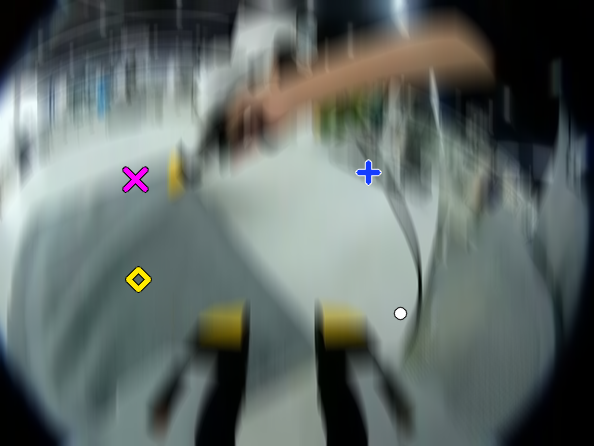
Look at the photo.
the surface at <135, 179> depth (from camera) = 259 millimetres
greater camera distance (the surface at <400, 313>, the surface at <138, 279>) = the surface at <400, 313>
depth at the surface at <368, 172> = 566 millimetres
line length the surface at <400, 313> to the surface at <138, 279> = 283 millimetres
